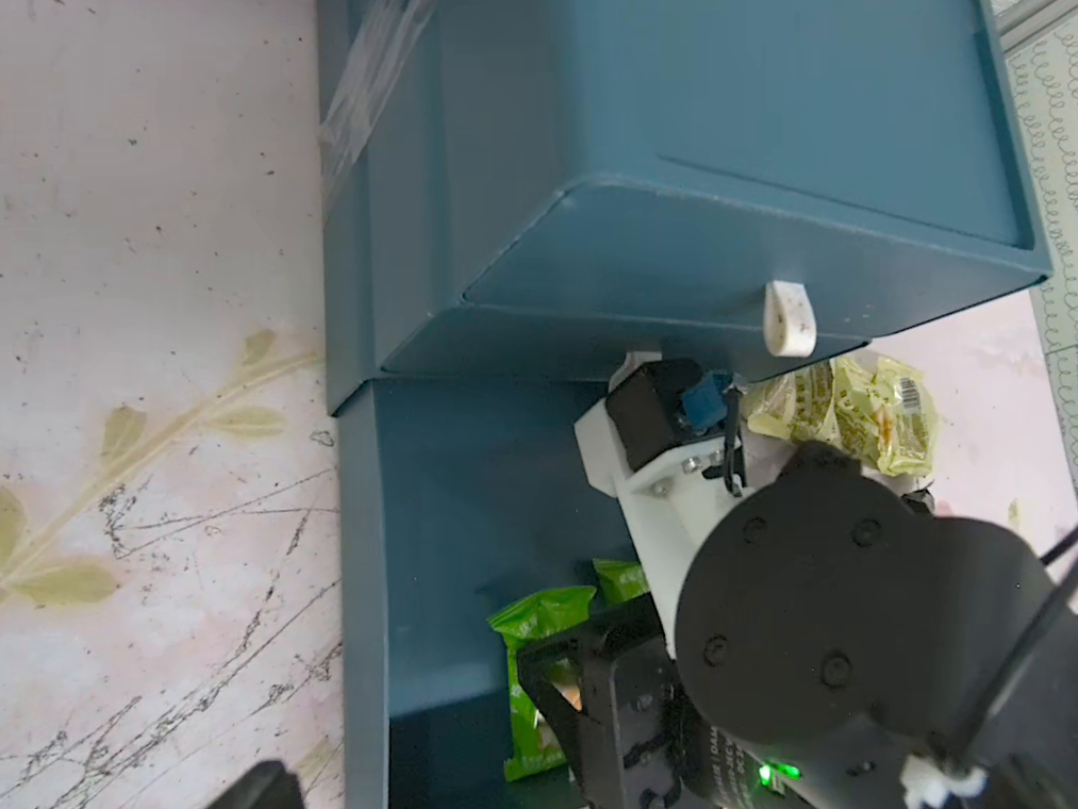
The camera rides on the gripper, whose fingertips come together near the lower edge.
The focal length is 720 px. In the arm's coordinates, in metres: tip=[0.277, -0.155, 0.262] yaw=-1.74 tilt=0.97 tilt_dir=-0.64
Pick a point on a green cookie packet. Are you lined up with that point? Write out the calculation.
Green cookie packet: at (556, 604)
Where the gripper would land, going straight down: (305, 722)
Offset right in the picture ≈ 0.100 m
Offset up in the picture ≈ 0.046 m
Picture right, in the arm's axes = (cos(yaw), sin(yaw)) = (cos(-1.74), sin(-1.74)) = (-0.168, -0.986)
Picture up, in the arm's axes = (-sin(yaw), cos(yaw)) = (0.986, -0.168)
Move = offset right · picture right + offset up · picture up = 0.100 · (-0.168, -0.986) + 0.046 · (0.986, -0.168) = (0.029, -0.106) m
New position = tip + move = (0.277, -0.155) + (0.029, -0.106) = (0.306, -0.261) m
Length of the move = √(0.029² + (-0.106)²) = 0.110 m
Lined up (within 0.02 m)? 0.110 ≥ 0.02, so no
